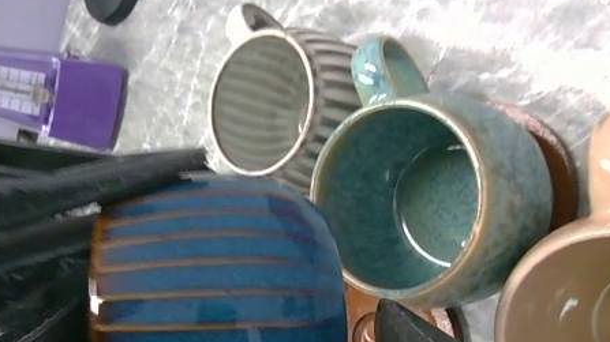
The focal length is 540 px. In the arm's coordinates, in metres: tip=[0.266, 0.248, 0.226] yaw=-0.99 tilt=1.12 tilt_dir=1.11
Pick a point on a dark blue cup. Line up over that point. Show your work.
Dark blue cup: at (219, 316)
Spot straight below the gripper: (439, 288)
Offset right in the picture ≈ 0.021 m, after correcting for the viewing angle (in raw pixels, the point is left of the landing spot)
Offset up in the picture ≈ 0.002 m
Picture right, in the arm's axes = (cos(yaw), sin(yaw)) = (cos(-0.99), sin(-0.99)) = (0.549, -0.836)
Picture up, in the arm's axes = (-sin(yaw), cos(yaw)) = (0.836, 0.549)
Move = offset right * picture right + offset up * picture up = 0.021 * (0.549, -0.836) + 0.002 * (0.836, 0.549) = (0.013, -0.016) m
Goal = tip + move = (0.266, 0.248) + (0.013, -0.016) = (0.279, 0.232) m
Distance to move = sqrt(0.013^2 + (-0.016)^2) = 0.021 m
Lined up to begin with (within 0.02 m)? 0.021 >= 0.02, so no
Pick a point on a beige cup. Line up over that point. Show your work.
Beige cup: at (588, 319)
Spot straight below the gripper: (439, 288)
Offset right in the picture ≈ 0.037 m
Offset up in the picture ≈ -0.016 m
Picture right, in the arm's axes = (cos(yaw), sin(yaw)) = (cos(-0.99), sin(-0.99)) = (0.549, -0.836)
Picture up, in the arm's axes = (-sin(yaw), cos(yaw)) = (0.836, 0.549)
Move = offset right * picture right + offset up * picture up = 0.037 * (0.549, -0.836) + (-0.016) * (0.836, 0.549) = (0.007, -0.040) m
Goal = tip + move = (0.266, 0.248) + (0.007, -0.040) = (0.273, 0.208) m
Distance to move = sqrt(0.007^2 + (-0.040)^2) = 0.041 m
Lined up to begin with (within 0.02 m)? 0.041 >= 0.02, so no
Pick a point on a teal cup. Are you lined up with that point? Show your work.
Teal cup: at (430, 187)
Spot straight below the gripper: (439, 288)
Offset right in the picture ≈ -0.043 m
Offset up in the picture ≈ 0.053 m
Picture right, in the arm's axes = (cos(yaw), sin(yaw)) = (cos(-0.99), sin(-0.99)) = (0.549, -0.836)
Picture up, in the arm's axes = (-sin(yaw), cos(yaw)) = (0.836, 0.549)
Move = offset right * picture right + offset up * picture up = -0.043 * (0.549, -0.836) + 0.053 * (0.836, 0.549) = (0.021, 0.065) m
Goal = tip + move = (0.266, 0.248) + (0.021, 0.065) = (0.287, 0.313) m
Distance to move = sqrt(0.021^2 + 0.065^2) = 0.068 m
Lined up (within 0.02 m)? 0.068 >= 0.02, so no
